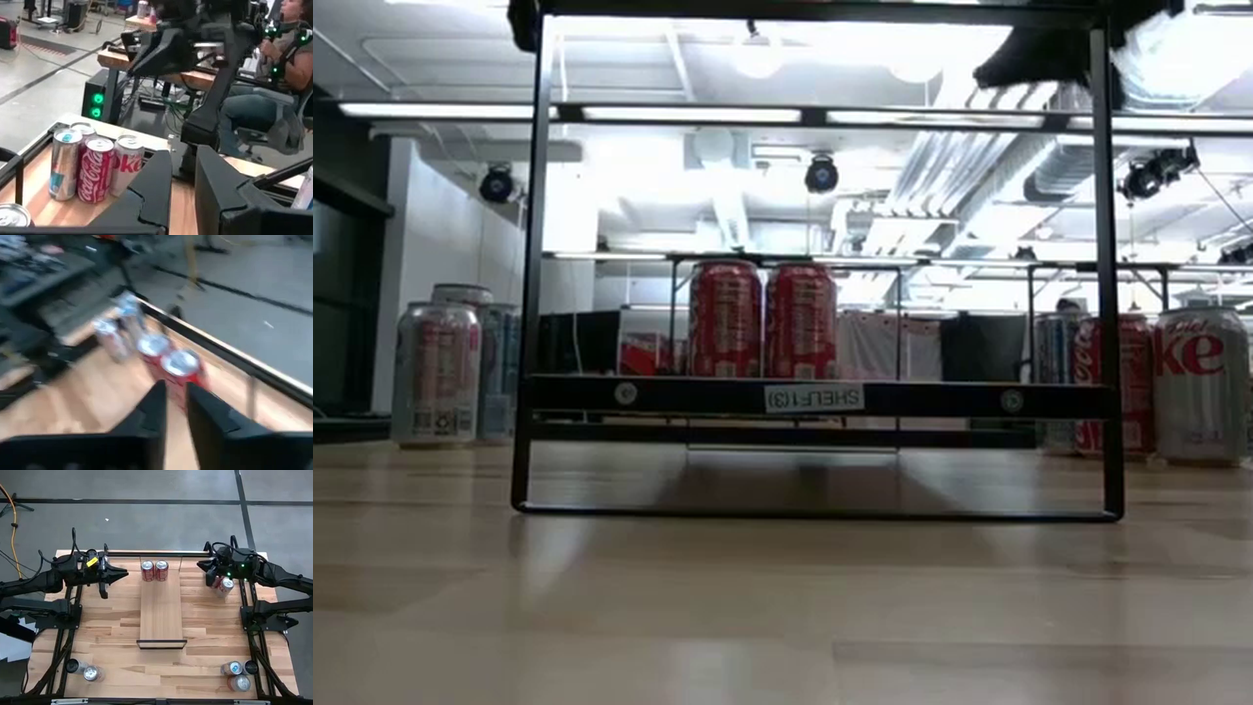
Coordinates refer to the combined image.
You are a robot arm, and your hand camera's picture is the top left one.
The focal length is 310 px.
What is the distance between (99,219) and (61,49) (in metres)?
5.126

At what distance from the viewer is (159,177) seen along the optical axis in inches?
3.22

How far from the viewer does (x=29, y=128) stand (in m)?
2.535

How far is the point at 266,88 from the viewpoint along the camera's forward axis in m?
2.084

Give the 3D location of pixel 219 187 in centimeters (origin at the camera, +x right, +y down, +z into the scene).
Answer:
(1.6, 1.7, 7.7)

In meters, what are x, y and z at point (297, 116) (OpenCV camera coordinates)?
(0.928, -0.004, 2.042)

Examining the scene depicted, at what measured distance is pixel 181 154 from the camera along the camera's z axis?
83.6cm

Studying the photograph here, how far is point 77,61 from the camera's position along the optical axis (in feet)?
14.527

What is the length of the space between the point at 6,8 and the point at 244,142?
5228 millimetres

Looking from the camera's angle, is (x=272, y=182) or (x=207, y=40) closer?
(x=207, y=40)

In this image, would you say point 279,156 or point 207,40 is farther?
point 279,156

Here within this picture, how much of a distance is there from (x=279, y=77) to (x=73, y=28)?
4519 millimetres

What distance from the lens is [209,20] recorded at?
1.486 feet

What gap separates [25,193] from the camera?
1.961ft

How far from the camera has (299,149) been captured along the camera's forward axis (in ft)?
6.730

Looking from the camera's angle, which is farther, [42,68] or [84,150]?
[42,68]

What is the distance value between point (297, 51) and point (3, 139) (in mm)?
2203
